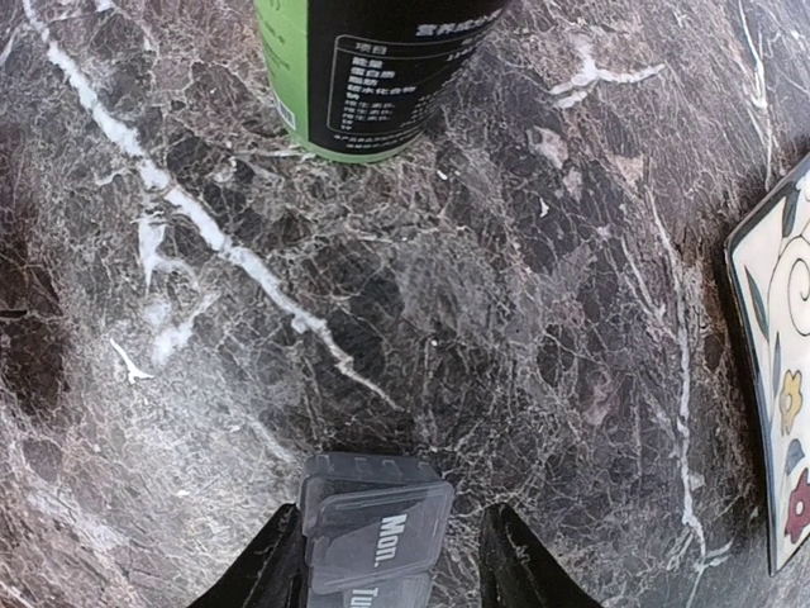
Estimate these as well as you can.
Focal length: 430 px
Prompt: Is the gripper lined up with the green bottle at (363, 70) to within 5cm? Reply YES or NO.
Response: NO

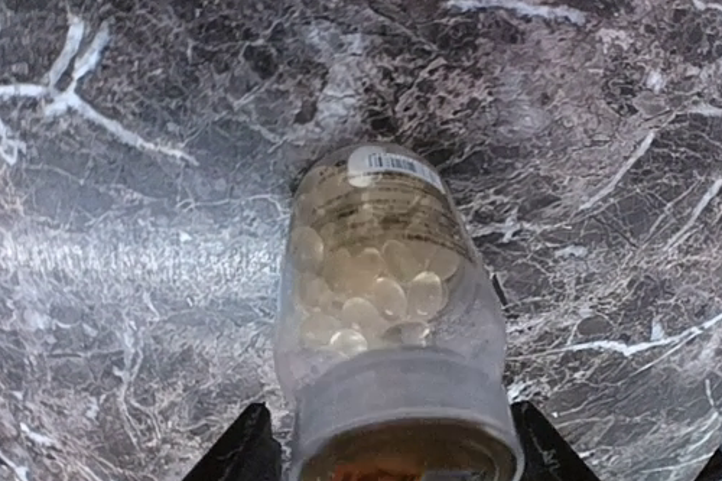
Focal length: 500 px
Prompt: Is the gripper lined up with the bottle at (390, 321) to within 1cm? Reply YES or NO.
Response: NO

